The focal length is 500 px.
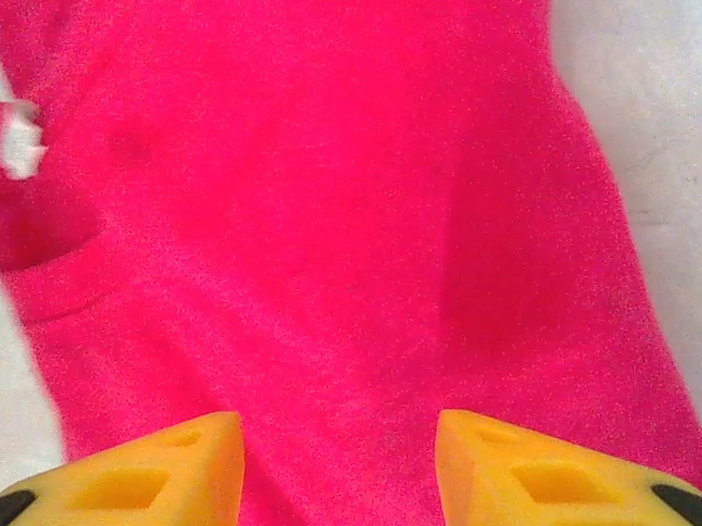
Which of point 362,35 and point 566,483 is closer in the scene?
point 566,483

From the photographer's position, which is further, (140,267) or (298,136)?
(140,267)

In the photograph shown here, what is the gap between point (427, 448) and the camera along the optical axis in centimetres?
13.8

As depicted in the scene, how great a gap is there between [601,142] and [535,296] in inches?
1.49

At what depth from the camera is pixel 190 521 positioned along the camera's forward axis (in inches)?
2.54

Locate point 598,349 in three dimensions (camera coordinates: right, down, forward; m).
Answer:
(0.057, 0.020, 0.116)

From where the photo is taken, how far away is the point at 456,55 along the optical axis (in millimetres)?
119

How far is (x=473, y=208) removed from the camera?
124 mm

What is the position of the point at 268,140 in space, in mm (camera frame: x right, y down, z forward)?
(-24, -36, 142)

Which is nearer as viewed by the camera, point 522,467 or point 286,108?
point 522,467

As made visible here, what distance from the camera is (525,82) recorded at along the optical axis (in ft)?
0.376

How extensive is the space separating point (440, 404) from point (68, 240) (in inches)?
5.90

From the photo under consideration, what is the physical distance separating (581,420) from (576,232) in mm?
45

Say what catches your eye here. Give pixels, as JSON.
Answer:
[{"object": "label", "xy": [19, 141]}]

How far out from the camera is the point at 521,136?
0.117m

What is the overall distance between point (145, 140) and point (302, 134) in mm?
60

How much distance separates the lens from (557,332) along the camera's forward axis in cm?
11.9

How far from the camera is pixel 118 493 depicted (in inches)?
2.86
